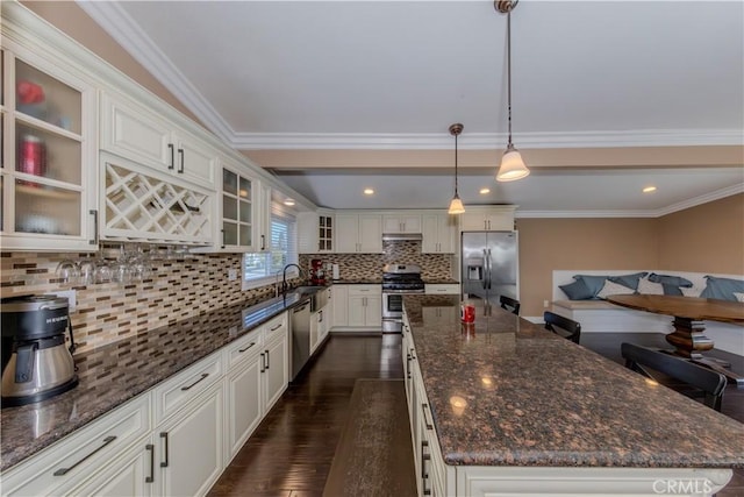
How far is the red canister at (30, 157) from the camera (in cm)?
100.5
